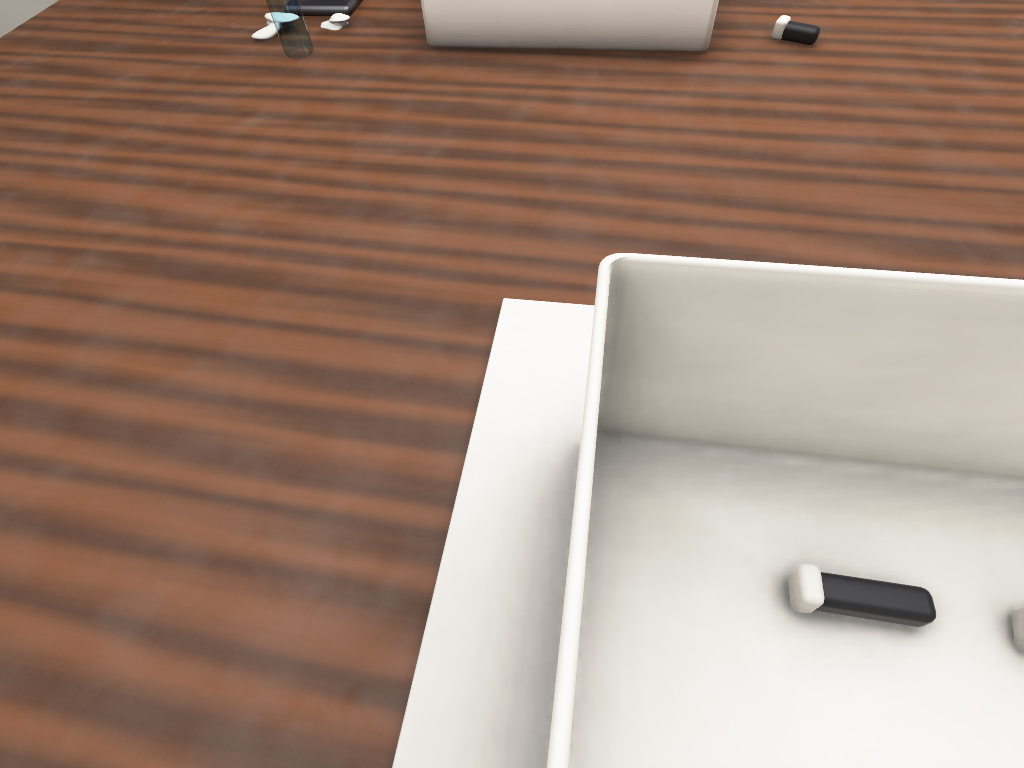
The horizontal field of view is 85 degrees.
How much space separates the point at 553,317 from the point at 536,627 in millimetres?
215

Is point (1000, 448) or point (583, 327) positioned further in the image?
point (583, 327)

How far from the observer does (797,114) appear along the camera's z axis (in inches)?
22.20

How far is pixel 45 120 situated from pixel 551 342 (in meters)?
0.664

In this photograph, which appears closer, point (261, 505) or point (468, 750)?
point (468, 750)

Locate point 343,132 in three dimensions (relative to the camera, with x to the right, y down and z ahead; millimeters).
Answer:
(-177, -265, 587)

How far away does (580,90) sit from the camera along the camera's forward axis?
614 mm

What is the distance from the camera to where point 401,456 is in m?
0.353

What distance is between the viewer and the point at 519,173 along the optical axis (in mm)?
527

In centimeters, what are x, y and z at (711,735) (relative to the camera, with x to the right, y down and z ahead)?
(9.0, 15.8, 25.1)

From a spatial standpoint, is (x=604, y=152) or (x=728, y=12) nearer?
(x=604, y=152)

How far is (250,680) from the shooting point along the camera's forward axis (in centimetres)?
28.1

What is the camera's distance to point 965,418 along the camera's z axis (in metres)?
0.278

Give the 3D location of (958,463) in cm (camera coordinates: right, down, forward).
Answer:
(24.8, 4.4, 30.9)

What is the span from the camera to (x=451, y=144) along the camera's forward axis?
56.3 centimetres

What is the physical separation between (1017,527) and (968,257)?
9.25 inches

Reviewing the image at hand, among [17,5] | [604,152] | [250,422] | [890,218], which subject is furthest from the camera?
[17,5]

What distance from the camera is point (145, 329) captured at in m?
0.430

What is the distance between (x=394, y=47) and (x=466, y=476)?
0.613 m

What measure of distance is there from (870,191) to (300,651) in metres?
0.557

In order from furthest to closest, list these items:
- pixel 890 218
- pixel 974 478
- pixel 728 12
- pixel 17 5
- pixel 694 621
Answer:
1. pixel 17 5
2. pixel 728 12
3. pixel 890 218
4. pixel 974 478
5. pixel 694 621

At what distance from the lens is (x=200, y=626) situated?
298 mm

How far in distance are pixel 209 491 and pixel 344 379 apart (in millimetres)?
109
